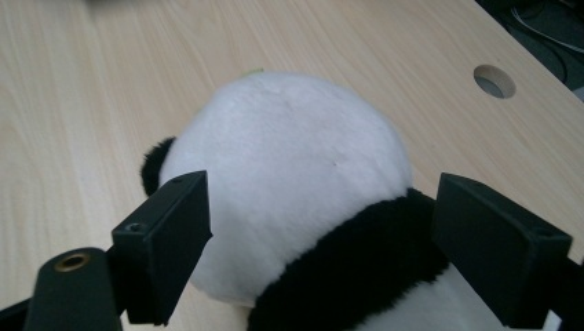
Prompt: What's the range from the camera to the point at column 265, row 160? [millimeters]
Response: 105 mm

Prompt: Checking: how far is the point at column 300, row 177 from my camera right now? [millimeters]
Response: 102 mm

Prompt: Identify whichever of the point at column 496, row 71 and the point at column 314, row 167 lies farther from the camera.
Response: The point at column 496, row 71

